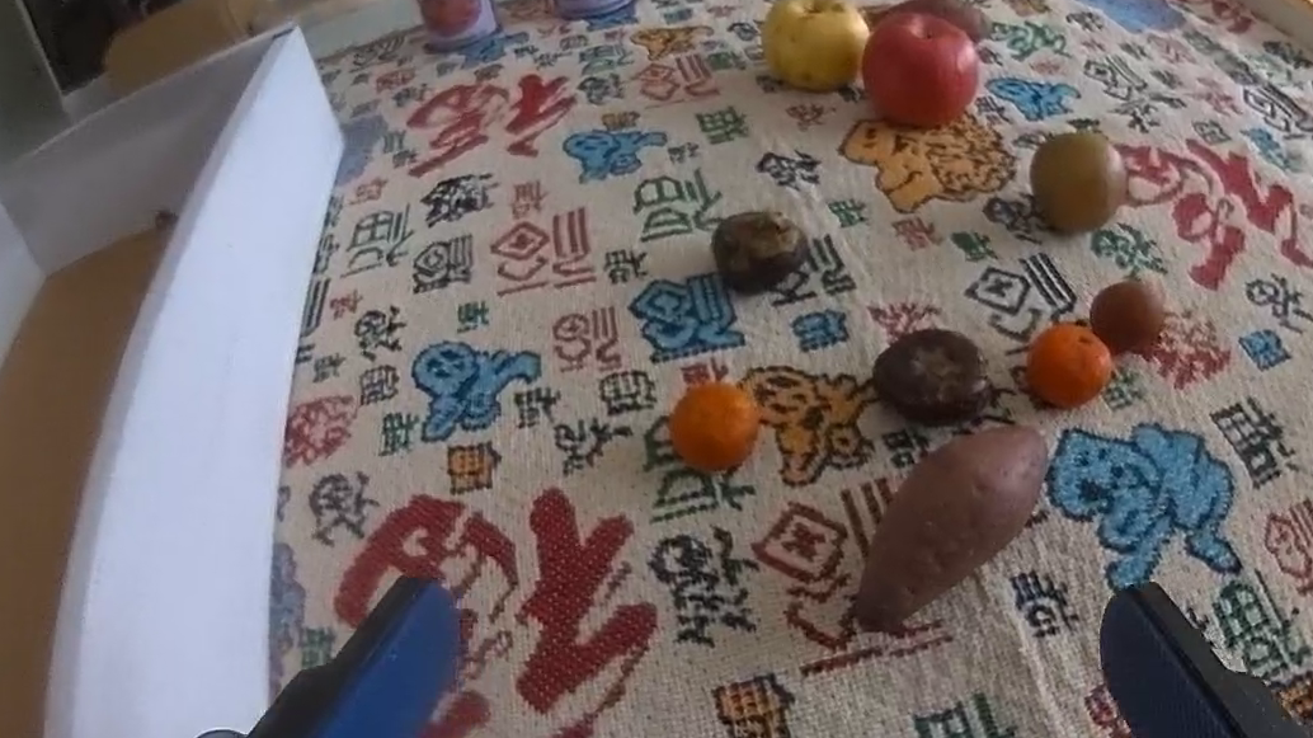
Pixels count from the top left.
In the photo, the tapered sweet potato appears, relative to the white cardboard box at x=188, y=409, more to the right.
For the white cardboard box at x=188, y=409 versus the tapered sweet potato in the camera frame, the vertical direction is up.
